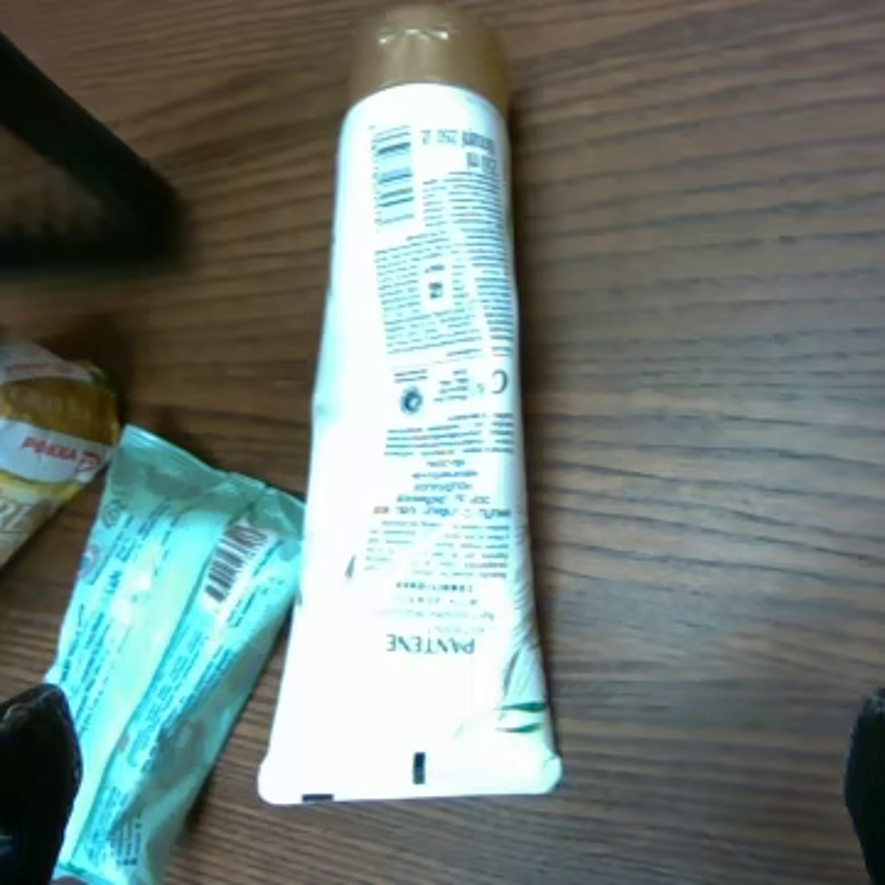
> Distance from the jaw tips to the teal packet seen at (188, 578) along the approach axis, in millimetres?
124 millimetres.
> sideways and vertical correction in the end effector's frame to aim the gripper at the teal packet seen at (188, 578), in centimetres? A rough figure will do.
8 centimetres left, then 6 centimetres down.
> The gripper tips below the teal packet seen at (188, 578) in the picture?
Yes.
